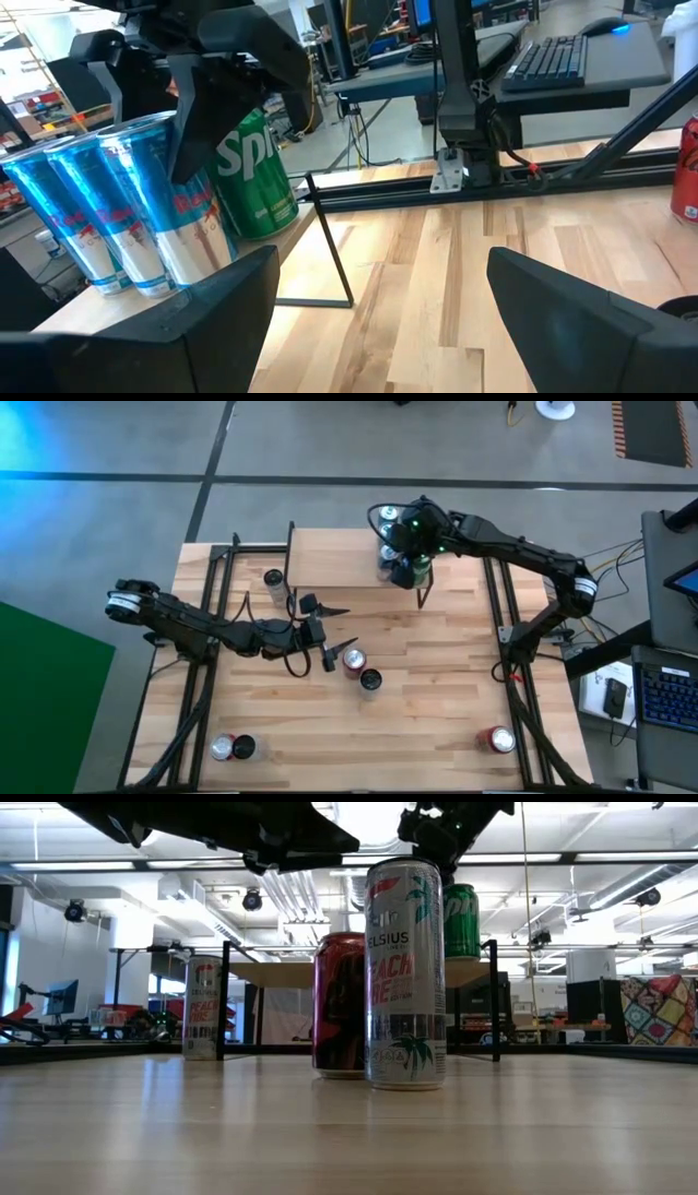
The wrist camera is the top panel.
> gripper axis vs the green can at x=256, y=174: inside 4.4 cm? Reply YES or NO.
NO
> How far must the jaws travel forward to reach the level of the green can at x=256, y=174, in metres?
about 0.192 m
